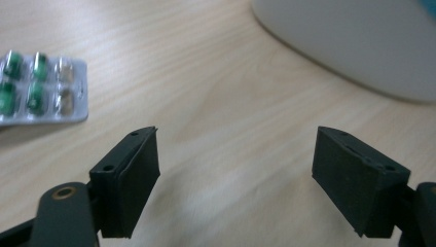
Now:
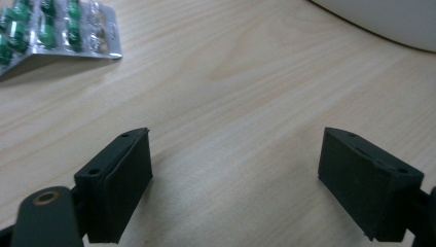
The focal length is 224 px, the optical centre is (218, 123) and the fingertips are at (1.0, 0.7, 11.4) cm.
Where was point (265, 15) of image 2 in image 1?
[240, 63]
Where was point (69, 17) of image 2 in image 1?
[34, 78]
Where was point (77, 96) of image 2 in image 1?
[41, 161]
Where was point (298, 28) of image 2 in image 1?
[274, 76]
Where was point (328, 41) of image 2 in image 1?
[304, 91]
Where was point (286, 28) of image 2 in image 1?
[261, 77]
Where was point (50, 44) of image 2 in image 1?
[9, 112]
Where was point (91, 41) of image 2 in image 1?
[54, 103]
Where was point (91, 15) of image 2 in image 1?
[58, 73]
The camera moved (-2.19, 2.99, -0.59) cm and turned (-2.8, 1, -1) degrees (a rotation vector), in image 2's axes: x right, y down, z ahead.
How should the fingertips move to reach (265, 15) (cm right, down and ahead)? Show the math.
In image 1: (240, 63)
Lens distortion: small
Corrected for the turn = (240, 63) rotated by (2.8, -1, 1) degrees = (237, 52)
Shift in y = 52 - 15 = 37 px
Pixels from centre = 52 - 123 = -71 px
Depth = (focal length · move down - pixels from centre · move ahead) / shift = (224 · 2.99 - (-71) · (-0.59)) / 37 = (669.76 - 41.89) / 37 = 627.87 / 37 = 17.0 cm
Right of the camera = (x - centre x) · depth / focal length = (265 - 218) · 17.0 / 224 = 3.6 cm
Down from the camera = (y - centre y) · depth / focal length = (15 - 123) · 17.0 / 224 = -8.2 cm
From the fingertips = (right, down, depth) - fingertips = (3.6, -8.2, 17.0) - (1.0, 0.7, 11.4) = (2.6, -8.9, 5.6) cm
Between the fingers? no
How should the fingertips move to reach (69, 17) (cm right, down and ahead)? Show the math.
In image 1: (34, 78)
Lens distortion: small
Corrected for the turn = (34, 78) rotated by (2.8, -1, 1) degrees = (26, 62)
Shift in y = 62 - 17 = 45 px
Pixels from centre = 62 - 123 = -61 px
Depth = (focal length · move down - pixels from centre · move ahead) / shift = (224 · 2.99 - (-61) · (-0.59)) / 45 = (669.76 - 35.99) / 45 = 633.77 / 45 = 14.1 cm
Right of the camera = (x - centre x) · depth / focal length = (69 - 218) · 14.1 / 224 = -9.4 cm
Down from the camera = (y - centre y) · depth / focal length = (17 - 123) · 14.1 / 224 = -6.7 cm
From the fingertips = (right, down, depth) - fingertips = (-9.4, -6.7, 14.1) - (1.0, 0.7, 11.4) = (-10.4, -7.4, 2.7) cm
Between the fingers? no
